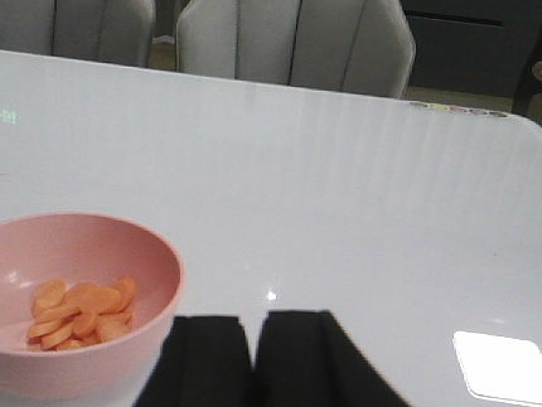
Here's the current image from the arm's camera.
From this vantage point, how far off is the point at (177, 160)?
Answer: About 24.7 inches
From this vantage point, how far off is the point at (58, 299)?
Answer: About 15.0 inches
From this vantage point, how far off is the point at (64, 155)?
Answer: About 23.7 inches
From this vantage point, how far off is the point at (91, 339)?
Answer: About 14.3 inches
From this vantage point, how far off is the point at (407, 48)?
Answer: About 46.8 inches
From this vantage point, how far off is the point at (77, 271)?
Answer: About 15.6 inches
